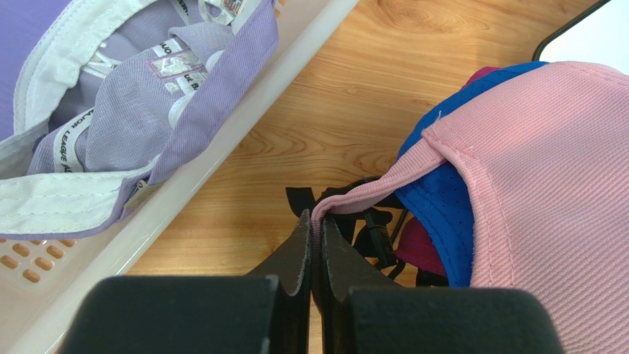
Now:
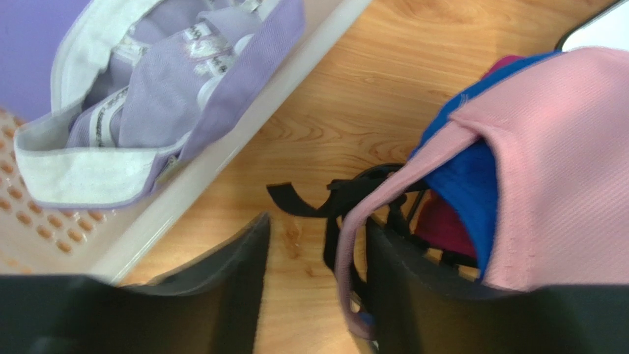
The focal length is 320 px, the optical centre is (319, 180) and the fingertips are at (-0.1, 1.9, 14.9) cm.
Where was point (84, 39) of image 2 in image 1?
[51, 57]
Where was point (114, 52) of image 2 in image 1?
[84, 70]
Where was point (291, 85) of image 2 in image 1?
[268, 99]
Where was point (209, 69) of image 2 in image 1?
[180, 87]
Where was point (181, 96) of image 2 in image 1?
[151, 116]
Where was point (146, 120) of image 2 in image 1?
[114, 142]
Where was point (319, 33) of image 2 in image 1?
[296, 45]
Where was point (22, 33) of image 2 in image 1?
out of view
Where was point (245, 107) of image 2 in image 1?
[219, 125]
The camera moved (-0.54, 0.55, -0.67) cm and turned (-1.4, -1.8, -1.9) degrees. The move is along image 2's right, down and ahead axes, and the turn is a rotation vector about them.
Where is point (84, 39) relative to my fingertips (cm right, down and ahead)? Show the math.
In image 1: (51, 57)
Lens distortion: small
With the camera's turn undone = (51, 57) rotated by (1.4, 1.8, 1.9) degrees = (69, 43)
Parallax in x = 69 − 84 = -15 px
Pixels from centre = 69 − 319 = -250 px
Depth = (focal length × move right − pixels from centre × move ahead) ÷ parallax = (320 × (-0.54) − (-250) × (-0.67)) ÷ (-15) = (-172.8 − 167.5) ÷ (-15) = -340.3 ÷ (-15) = 22.7 cm
Right of the camera ≈ -16.9 cm
Down from the camera ≈ -10.1 cm
From the fingertips = (right, down, depth) − fingertips = (-16.9, -10.1, 22.7) − (-0.1, 1.9, 14.9) = (-16.8, -12.0, 7.8) cm
If I closed now, would that point be between the fingertips? no
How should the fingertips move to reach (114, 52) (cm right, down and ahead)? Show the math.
In image 1: (84, 70)
Lens distortion: small
With the camera's turn undone = (84, 70) rotated by (1.4, 1.8, 1.9) degrees = (101, 56)
Parallax in x = 101 − 114 = -13 px
Pixels from centre = 101 − 319 = -218 px
Depth = (focal length × move right − pixels from centre × move ahead) ÷ parallax = (320 × (-0.54) − (-218) × (-0.67)) ÷ (-13) = (-172.8 − 146.06) ÷ (-13) = -318.86 ÷ (-13) = 24.5 cm
Right of the camera ≈ -15.9 cm
Down from the camera ≈ -9.9 cm
From the fingertips = (right, down, depth) − fingertips = (-15.9, -9.9, 24.5) − (-0.1, 1.9, 14.9) = (-15.8, -11.8, 9.6) cm
If I closed now, would that point be between the fingertips? no
